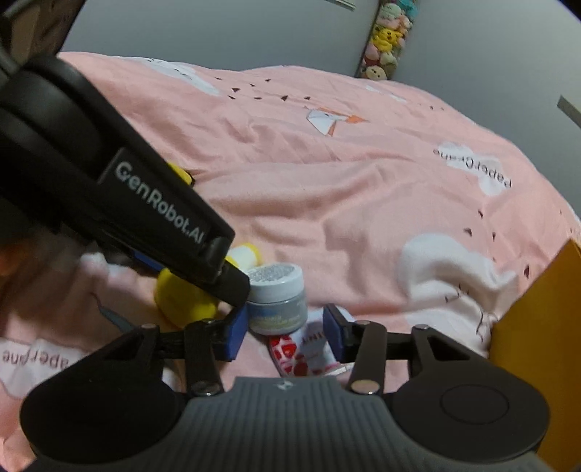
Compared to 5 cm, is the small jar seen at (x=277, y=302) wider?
no
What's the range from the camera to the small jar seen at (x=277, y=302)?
5.3 in
